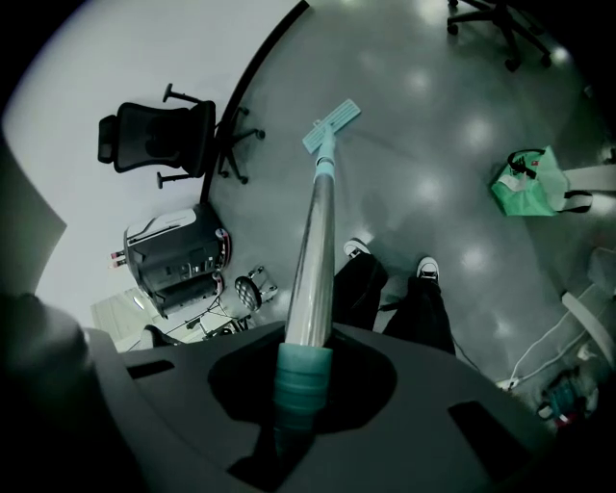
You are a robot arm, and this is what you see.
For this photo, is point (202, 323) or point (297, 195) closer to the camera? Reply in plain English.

Of point (202, 323) and point (297, 195), nearest the camera position is point (297, 195).

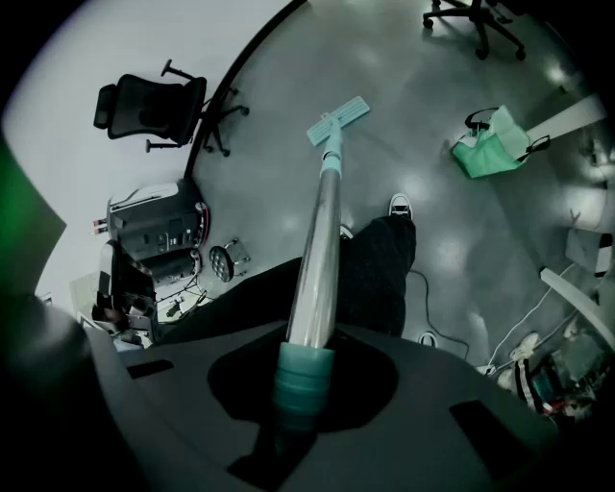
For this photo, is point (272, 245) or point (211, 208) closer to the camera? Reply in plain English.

Of point (272, 245) and point (211, 208), nearest the camera position is point (272, 245).

